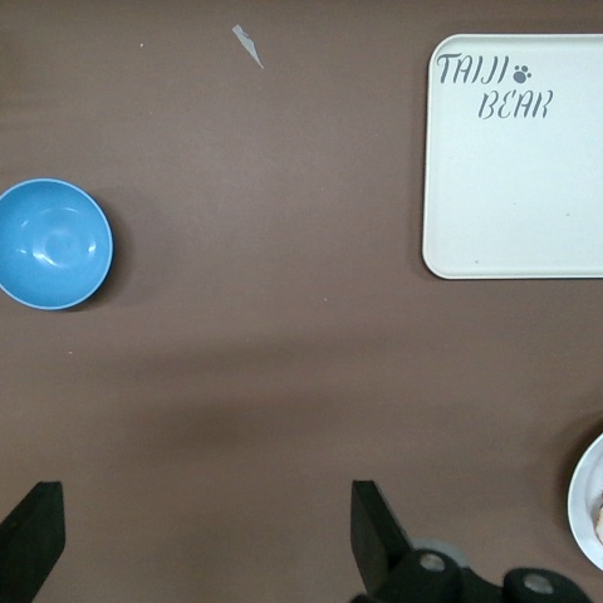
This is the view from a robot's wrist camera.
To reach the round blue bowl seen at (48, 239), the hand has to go left.
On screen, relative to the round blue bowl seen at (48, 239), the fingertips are lower.
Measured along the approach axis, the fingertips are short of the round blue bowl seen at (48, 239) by 38.0cm.
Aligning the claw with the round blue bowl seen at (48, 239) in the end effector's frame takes 20.1cm to the left and 10.4cm up.
